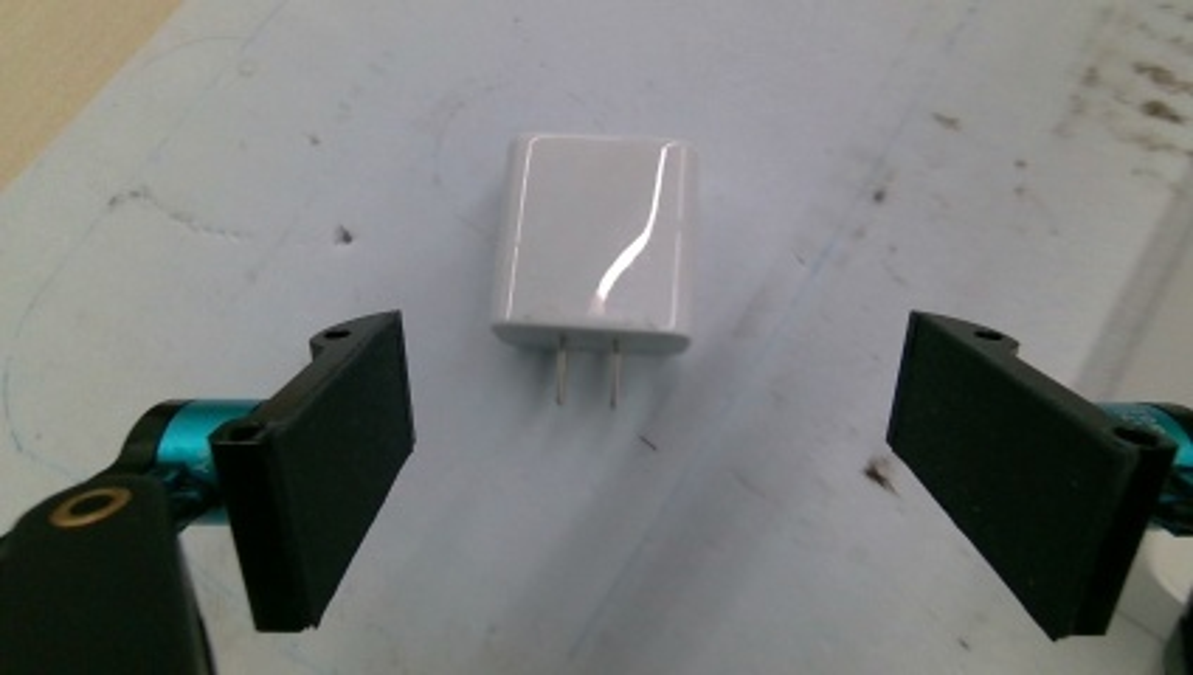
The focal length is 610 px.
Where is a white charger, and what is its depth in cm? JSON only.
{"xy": [597, 243], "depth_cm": 14.0}
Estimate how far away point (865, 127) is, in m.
0.175
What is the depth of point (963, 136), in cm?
17.3
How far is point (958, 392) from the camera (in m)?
0.090
